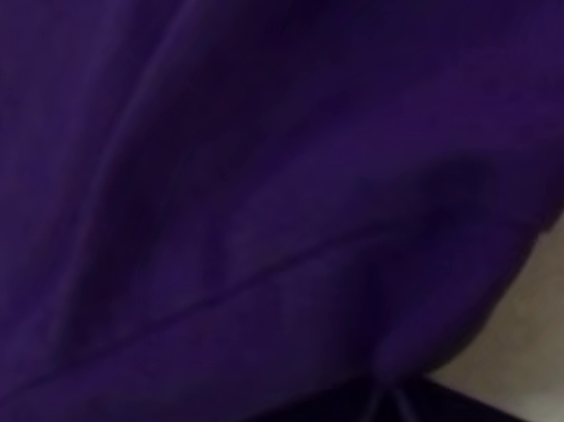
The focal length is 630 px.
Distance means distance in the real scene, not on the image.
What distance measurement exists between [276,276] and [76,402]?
0.233 feet

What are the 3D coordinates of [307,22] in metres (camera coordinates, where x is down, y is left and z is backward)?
(-0.035, -0.004, -0.114)

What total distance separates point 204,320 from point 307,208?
0.035 m

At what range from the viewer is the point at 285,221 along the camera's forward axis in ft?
0.387

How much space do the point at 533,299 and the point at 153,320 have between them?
0.267 feet

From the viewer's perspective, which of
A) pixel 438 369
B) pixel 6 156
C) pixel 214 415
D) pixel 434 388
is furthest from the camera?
pixel 6 156

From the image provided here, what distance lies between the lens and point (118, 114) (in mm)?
135

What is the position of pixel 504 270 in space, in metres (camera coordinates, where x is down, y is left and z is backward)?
(0.010, -0.038, -0.102)

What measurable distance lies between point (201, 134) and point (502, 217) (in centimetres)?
6.1

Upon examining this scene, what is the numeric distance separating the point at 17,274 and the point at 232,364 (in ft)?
0.233

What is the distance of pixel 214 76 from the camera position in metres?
0.121

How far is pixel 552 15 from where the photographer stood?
0.306 ft

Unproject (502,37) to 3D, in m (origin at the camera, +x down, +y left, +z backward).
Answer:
(-0.029, -0.036, -0.098)

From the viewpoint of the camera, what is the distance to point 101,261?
139 mm

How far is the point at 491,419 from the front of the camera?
0.070 m

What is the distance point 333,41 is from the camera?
0.370 feet

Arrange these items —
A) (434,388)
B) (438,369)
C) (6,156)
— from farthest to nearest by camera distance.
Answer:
(6,156), (438,369), (434,388)

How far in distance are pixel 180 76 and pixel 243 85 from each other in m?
0.013

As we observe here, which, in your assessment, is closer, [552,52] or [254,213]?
[552,52]

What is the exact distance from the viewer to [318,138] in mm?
115

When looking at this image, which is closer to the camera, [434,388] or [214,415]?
[434,388]

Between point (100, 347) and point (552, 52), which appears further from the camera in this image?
point (100, 347)

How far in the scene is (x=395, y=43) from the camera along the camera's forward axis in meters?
0.108
